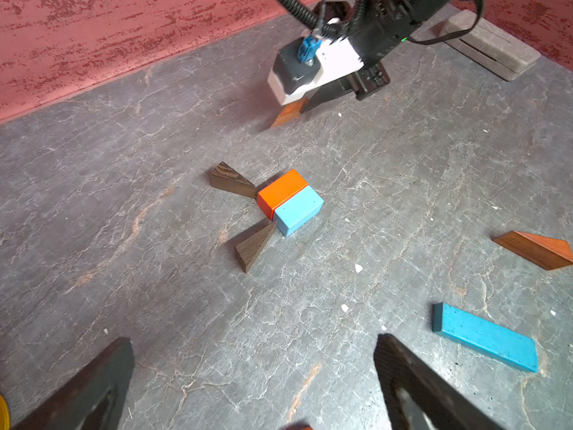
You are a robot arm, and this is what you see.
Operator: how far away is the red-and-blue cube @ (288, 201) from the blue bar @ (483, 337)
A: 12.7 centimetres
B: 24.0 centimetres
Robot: B
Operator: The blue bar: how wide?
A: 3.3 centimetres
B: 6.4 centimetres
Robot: A
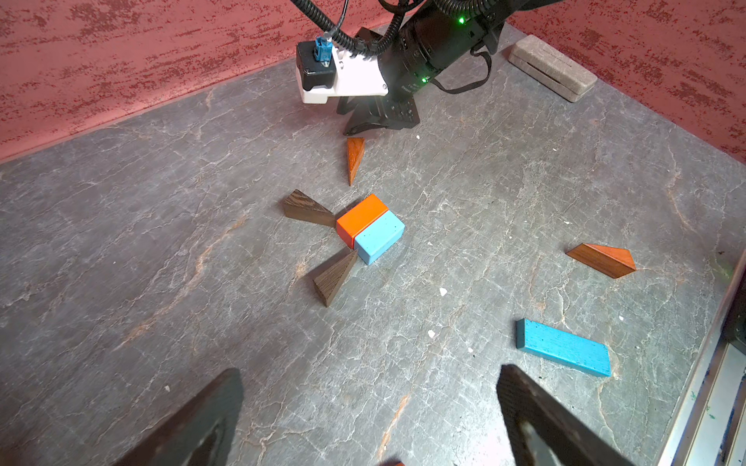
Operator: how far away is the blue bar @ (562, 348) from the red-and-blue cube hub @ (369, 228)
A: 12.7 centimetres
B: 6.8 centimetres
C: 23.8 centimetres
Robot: C
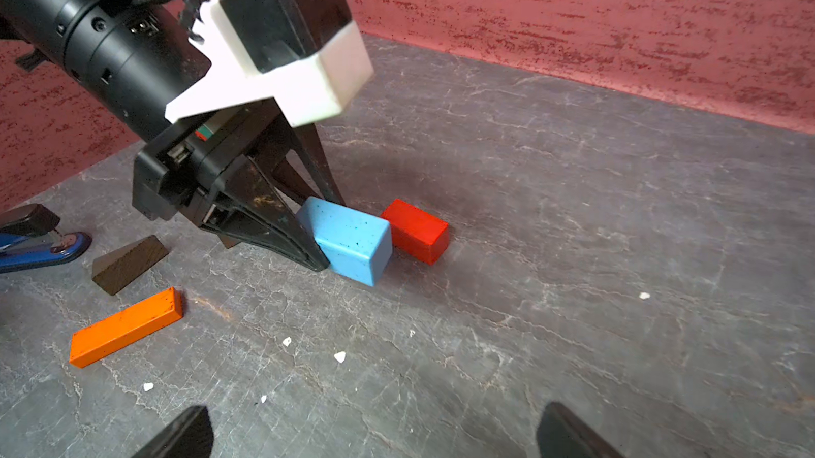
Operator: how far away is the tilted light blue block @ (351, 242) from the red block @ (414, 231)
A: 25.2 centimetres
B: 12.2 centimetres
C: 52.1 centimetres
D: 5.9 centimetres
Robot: B
